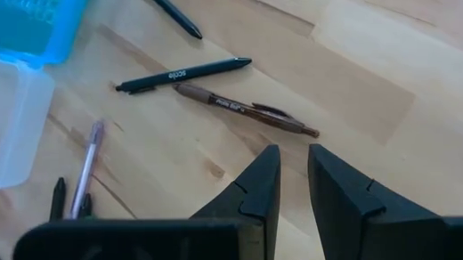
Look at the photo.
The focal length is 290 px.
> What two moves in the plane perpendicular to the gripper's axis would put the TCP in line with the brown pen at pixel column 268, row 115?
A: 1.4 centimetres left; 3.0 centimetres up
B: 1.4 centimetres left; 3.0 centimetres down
B
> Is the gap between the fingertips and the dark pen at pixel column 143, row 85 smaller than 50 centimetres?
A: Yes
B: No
A
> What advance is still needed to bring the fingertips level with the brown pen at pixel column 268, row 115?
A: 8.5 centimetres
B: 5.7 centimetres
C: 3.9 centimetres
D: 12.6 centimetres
D
